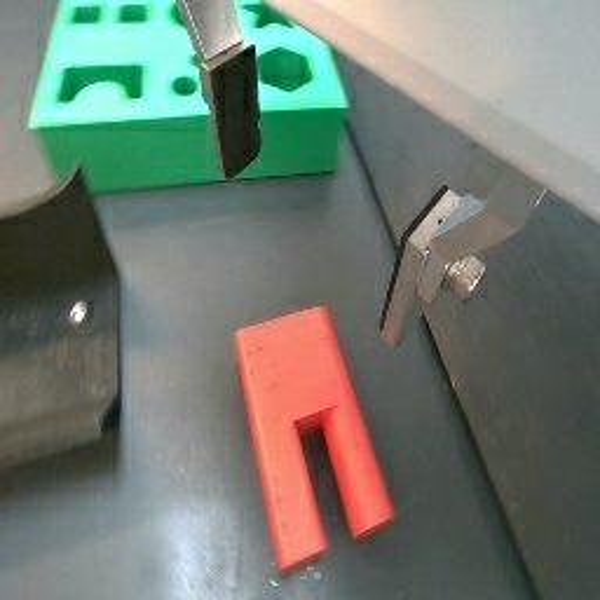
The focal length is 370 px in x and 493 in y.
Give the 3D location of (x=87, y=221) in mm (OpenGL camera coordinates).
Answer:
(-124, 36, -220)

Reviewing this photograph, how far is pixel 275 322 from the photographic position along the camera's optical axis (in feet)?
0.740

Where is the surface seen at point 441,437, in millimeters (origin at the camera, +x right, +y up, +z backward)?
(93, -64, -227)

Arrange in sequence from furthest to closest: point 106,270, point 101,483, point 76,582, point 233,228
1. point 233,228
2. point 106,270
3. point 101,483
4. point 76,582

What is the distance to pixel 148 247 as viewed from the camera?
273mm

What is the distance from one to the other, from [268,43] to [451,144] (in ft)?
0.554

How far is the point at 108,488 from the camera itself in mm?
199

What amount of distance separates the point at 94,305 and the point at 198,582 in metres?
0.145

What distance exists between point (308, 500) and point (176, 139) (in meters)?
0.214

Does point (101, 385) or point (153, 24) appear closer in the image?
point (101, 385)

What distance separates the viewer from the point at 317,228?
296 mm

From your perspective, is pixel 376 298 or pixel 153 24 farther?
pixel 153 24

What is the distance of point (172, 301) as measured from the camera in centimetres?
25.5

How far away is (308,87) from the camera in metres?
0.293

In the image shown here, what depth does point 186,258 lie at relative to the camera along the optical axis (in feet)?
0.891

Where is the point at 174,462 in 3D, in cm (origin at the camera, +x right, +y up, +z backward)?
(-6.8, -7.0, -20.8)

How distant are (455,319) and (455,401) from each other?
1.59 inches

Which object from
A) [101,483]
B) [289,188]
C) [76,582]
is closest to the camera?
[76,582]

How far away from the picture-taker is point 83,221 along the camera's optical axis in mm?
219

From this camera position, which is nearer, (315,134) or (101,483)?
(101,483)

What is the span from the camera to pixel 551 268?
0.208 m

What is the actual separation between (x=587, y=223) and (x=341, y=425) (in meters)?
0.160

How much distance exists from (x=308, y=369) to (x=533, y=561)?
0.139m
